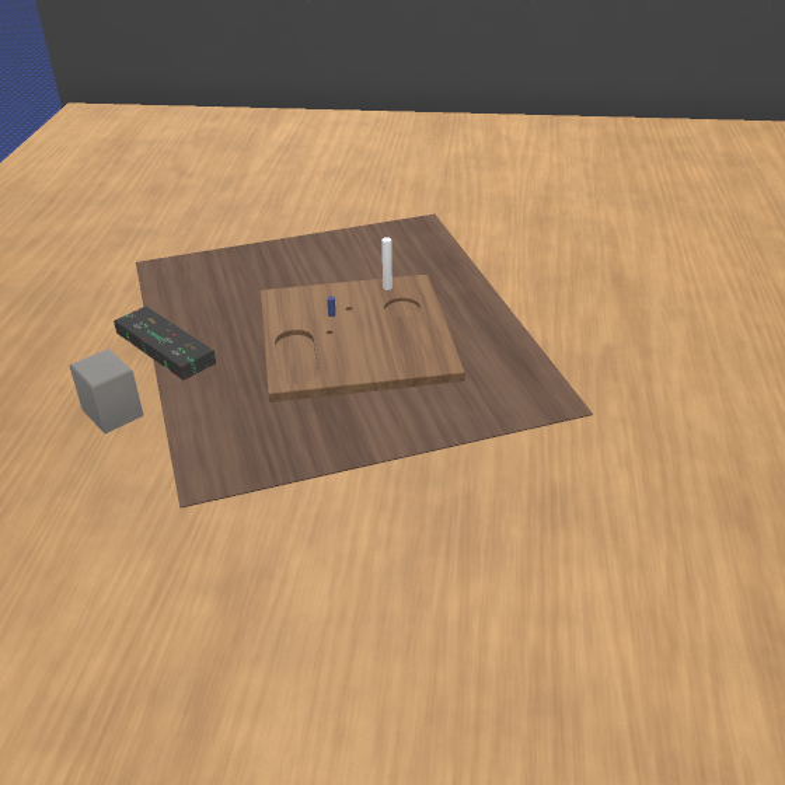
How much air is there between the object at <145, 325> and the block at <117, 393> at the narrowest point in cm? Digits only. 4.1
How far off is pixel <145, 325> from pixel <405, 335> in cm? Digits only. 21.0
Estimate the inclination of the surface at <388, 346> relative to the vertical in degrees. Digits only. 90
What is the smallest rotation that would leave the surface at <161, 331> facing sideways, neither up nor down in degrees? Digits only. 90
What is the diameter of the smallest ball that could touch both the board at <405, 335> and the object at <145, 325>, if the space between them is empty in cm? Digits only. 3.9
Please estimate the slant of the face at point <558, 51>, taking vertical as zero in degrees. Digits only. 0
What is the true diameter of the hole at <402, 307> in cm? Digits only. 3.0
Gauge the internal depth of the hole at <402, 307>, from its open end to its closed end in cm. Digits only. 0.3
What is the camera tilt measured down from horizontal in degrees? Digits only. 38
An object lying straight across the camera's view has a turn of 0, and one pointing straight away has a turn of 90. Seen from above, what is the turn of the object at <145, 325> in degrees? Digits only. 45
